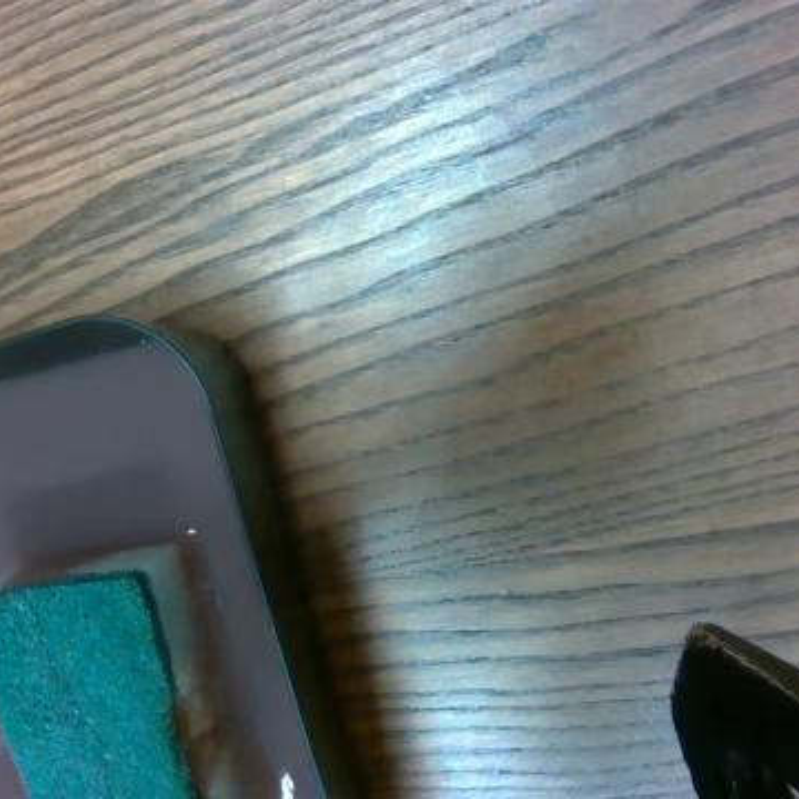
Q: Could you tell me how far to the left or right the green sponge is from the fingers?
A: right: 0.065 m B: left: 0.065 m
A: B: left: 0.065 m
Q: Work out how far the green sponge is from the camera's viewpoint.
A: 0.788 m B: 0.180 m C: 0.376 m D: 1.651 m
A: B: 0.180 m
